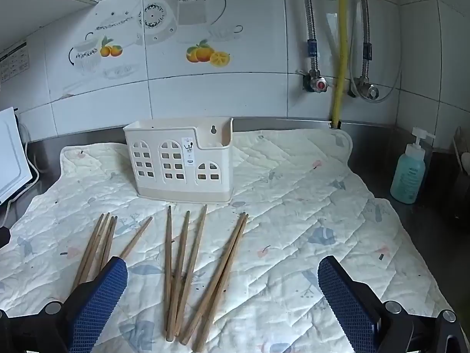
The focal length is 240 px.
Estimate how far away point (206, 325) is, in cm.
21.6
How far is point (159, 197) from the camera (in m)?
0.443
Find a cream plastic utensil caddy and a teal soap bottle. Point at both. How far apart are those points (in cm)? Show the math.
Cream plastic utensil caddy: at (182, 158), depth ≈ 39.2 cm
Teal soap bottle: at (409, 167), depth ≈ 36.6 cm
Offset across the image ≈ 45.2 cm
Depth offset = 39.2 - 36.6 = 2.6 cm
Straight-line distance = √(offset across the image² + depth offset²) = √(45.2² + 2.6²) = 45.3 cm
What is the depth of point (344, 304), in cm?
7.6
